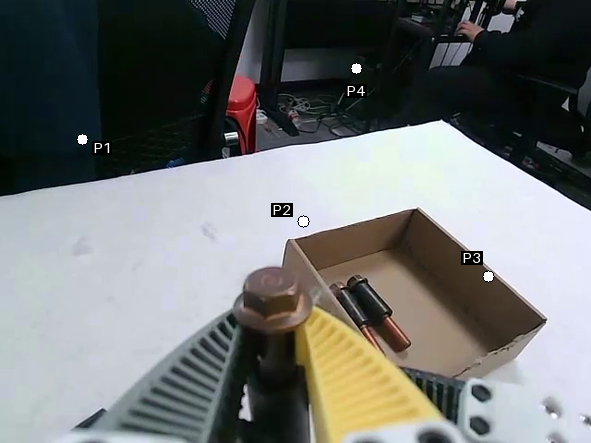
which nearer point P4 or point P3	point P3
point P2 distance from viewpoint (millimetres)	443
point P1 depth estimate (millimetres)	502
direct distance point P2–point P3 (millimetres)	185
